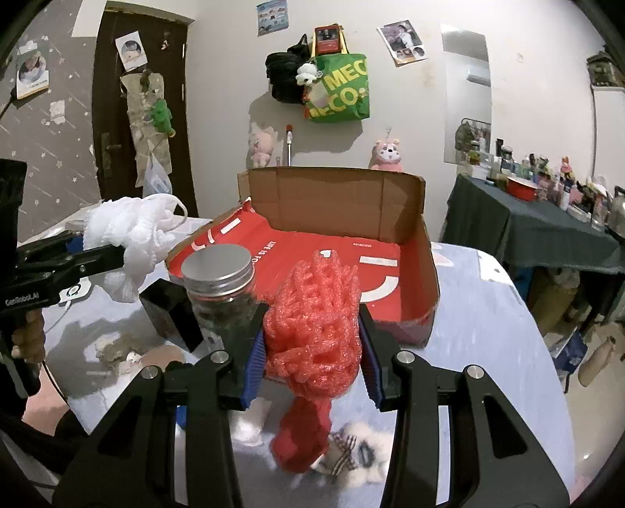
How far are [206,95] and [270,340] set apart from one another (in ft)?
6.07

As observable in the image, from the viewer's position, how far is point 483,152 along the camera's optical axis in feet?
3.39

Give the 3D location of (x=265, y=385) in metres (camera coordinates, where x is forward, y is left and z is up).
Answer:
(0.204, 0.043, -0.131)

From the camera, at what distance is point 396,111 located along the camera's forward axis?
1.12 metres

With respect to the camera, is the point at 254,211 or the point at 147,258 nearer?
the point at 147,258

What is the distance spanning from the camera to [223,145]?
4.936 ft

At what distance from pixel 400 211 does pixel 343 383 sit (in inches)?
15.66

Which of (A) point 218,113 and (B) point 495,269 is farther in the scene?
(A) point 218,113

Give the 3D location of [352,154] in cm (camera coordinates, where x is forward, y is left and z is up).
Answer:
(130.9, -24.1, 54.7)

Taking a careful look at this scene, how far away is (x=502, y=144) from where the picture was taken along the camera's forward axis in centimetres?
97.3

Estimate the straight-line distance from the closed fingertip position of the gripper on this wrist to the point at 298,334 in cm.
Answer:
4.3

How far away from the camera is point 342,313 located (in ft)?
0.31

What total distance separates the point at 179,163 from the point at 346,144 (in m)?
1.20

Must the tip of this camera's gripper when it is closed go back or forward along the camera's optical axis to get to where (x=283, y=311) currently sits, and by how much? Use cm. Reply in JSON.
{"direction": "back", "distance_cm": 3.0}

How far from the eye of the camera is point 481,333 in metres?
0.24

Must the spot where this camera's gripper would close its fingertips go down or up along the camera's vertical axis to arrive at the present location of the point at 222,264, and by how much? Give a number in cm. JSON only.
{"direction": "up", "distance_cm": 2.6}

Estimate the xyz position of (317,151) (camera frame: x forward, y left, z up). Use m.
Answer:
(1.358, -0.041, 0.582)

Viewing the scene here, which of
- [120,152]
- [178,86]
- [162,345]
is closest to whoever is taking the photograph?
[162,345]

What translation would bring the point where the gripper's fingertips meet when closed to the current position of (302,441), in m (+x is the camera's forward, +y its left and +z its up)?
(0.001, 0.006, -0.098)

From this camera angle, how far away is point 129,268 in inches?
5.59

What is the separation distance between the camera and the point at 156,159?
1.26m

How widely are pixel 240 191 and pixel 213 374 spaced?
1.501 feet

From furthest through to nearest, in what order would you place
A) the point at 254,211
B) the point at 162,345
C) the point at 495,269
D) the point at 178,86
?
the point at 178,86 > the point at 254,211 > the point at 495,269 > the point at 162,345

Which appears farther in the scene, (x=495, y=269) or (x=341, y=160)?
(x=341, y=160)

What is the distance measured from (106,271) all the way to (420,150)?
142.0cm

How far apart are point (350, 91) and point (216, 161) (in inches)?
41.96

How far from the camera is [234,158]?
152.6 centimetres
